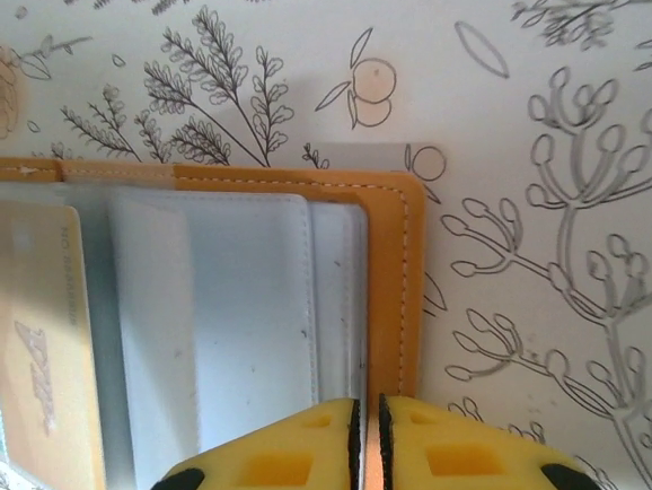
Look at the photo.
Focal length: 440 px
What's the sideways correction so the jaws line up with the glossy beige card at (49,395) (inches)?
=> left: 3.5 inches
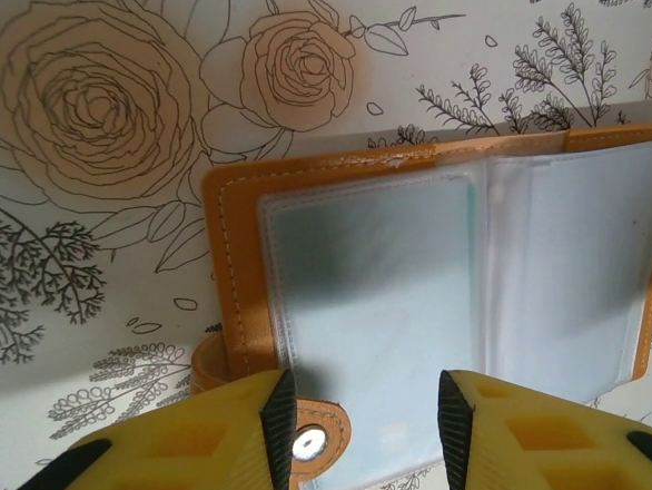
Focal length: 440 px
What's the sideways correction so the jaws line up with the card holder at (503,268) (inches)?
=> right: 1.6 inches
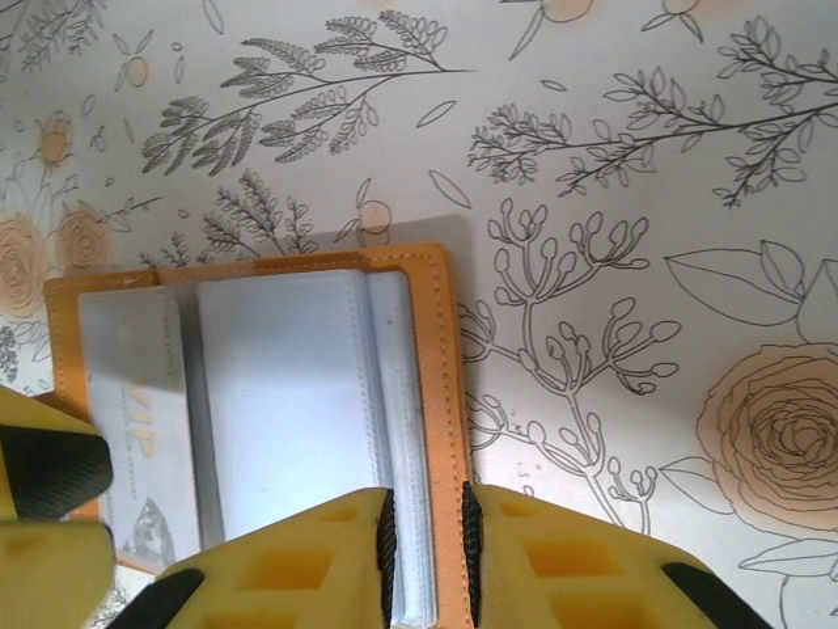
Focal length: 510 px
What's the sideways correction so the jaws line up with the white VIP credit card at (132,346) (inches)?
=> left: 3.6 inches
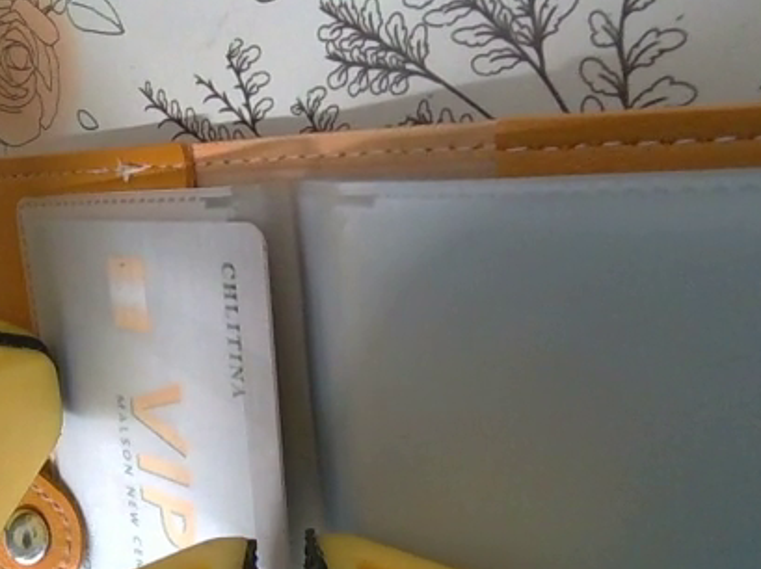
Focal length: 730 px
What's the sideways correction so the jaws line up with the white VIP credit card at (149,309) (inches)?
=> left: 0.7 inches
